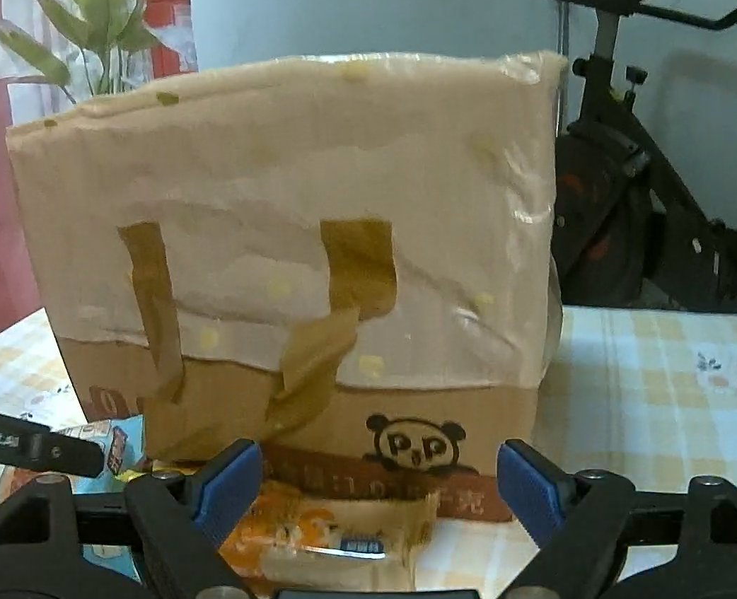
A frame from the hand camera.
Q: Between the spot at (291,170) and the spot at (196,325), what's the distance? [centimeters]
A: 9.4
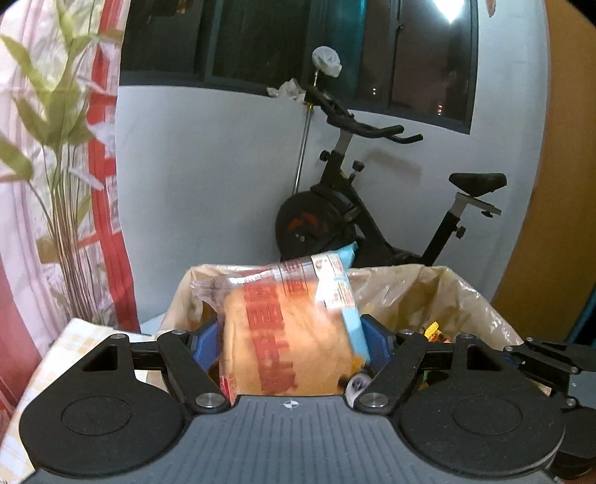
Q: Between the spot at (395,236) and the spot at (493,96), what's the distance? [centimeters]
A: 87.5
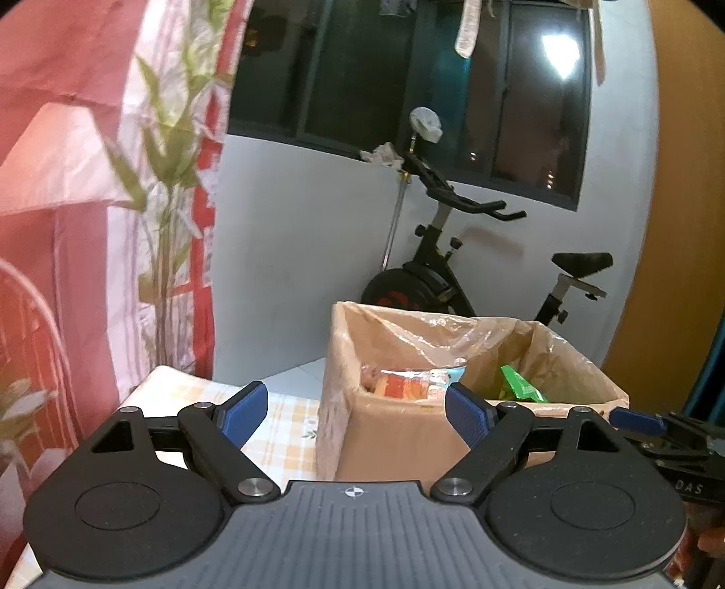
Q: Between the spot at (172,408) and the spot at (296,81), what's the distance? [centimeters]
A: 134.6
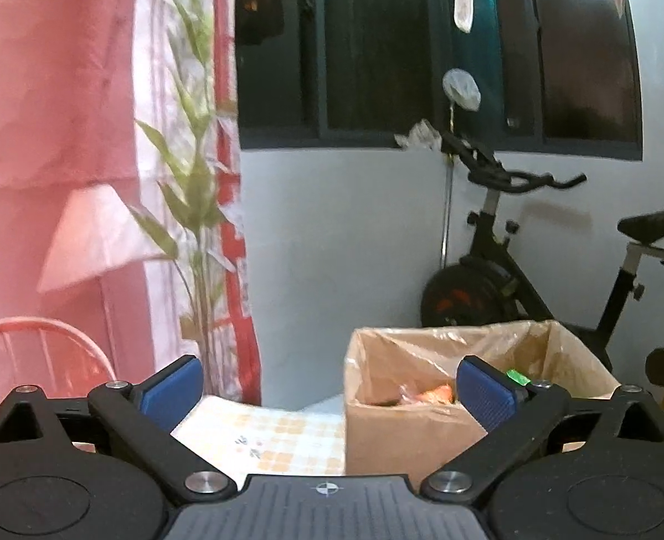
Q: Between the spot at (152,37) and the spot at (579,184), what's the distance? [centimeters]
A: 143.7
